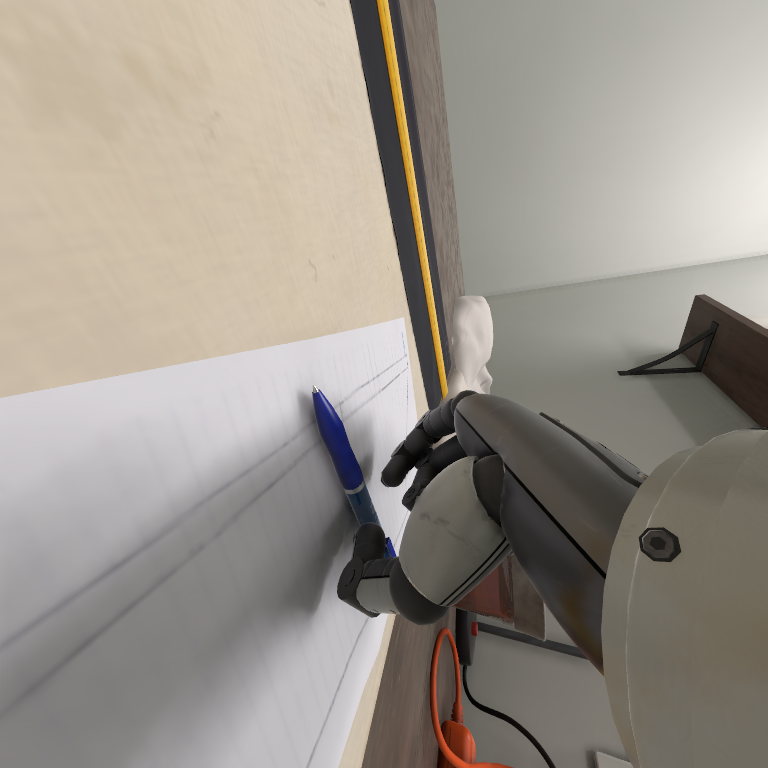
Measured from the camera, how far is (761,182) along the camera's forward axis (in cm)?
119.3

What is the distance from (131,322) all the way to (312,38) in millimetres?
156

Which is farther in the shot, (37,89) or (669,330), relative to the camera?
(669,330)

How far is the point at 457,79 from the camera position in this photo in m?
1.269

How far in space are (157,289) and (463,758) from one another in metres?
0.441

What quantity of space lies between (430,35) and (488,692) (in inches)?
38.46

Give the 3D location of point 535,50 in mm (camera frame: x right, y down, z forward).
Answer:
(613, -1348, 1162)

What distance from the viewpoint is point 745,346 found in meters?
0.668

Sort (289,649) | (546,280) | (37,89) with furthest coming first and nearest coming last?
(546,280), (289,649), (37,89)

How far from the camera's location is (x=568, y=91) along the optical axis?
1.200 m

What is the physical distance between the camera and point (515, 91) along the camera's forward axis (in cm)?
124.1

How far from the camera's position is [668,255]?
140.8cm

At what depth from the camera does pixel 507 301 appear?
63.26 inches

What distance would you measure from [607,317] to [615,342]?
0.223m

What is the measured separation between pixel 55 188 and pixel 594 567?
0.109m

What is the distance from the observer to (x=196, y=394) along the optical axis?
0.228 feet

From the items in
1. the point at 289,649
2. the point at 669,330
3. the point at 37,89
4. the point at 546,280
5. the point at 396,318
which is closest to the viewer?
the point at 37,89

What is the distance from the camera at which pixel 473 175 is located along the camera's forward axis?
1443mm

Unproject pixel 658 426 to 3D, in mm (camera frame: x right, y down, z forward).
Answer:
(677, 105, 710)

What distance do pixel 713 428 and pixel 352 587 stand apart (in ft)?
3.168

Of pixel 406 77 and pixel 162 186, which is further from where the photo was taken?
pixel 406 77

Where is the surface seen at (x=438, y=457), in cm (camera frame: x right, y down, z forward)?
(2.6, 3.6, 13.9)

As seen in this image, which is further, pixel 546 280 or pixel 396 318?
pixel 546 280
